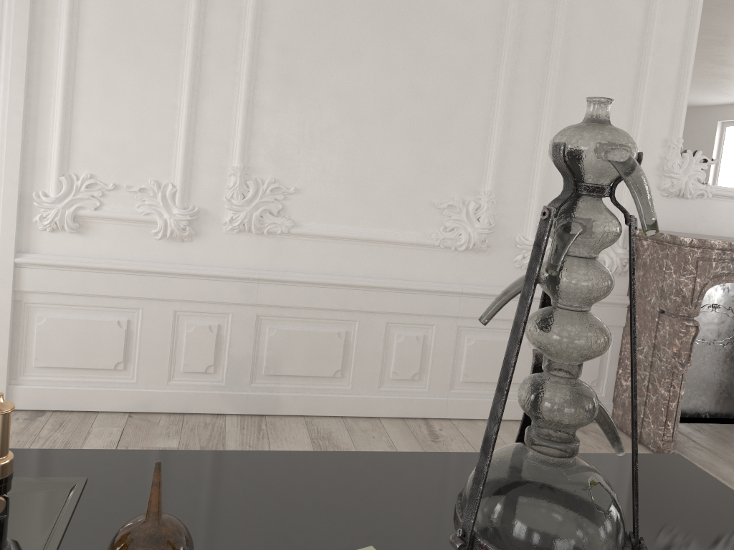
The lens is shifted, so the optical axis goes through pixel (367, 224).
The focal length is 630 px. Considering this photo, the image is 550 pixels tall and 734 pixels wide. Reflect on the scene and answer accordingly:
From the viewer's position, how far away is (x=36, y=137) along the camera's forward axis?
10.3ft

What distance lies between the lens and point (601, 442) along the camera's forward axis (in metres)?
3.67

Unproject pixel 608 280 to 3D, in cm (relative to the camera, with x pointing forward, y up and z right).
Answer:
(77, -7, 29)

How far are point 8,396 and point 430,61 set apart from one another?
2.81 m

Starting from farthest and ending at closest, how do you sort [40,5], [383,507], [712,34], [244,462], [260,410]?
[712,34] > [260,410] > [40,5] > [244,462] > [383,507]

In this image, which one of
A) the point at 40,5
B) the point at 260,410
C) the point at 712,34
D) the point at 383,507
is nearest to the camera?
the point at 383,507

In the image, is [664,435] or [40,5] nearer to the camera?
[40,5]

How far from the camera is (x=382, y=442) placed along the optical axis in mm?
3331

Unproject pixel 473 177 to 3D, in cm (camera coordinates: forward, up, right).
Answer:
(364, 27, 61)

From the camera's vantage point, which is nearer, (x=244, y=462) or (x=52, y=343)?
(x=244, y=462)

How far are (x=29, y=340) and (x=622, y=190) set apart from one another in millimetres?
3424

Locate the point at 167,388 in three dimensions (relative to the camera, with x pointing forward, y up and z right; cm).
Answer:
(339, -88, -107)

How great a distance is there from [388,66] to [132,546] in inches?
118

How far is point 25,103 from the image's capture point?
3084 mm

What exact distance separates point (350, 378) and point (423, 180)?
1.20 m

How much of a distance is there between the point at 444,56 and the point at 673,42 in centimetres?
145

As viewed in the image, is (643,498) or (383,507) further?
(643,498)

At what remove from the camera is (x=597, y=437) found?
12.2 ft

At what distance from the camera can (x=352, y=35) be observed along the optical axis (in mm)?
3404

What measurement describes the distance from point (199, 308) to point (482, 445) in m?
2.80

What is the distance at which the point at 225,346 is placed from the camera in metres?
3.44

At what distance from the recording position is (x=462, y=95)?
3.57m

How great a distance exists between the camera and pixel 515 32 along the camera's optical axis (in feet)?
11.8
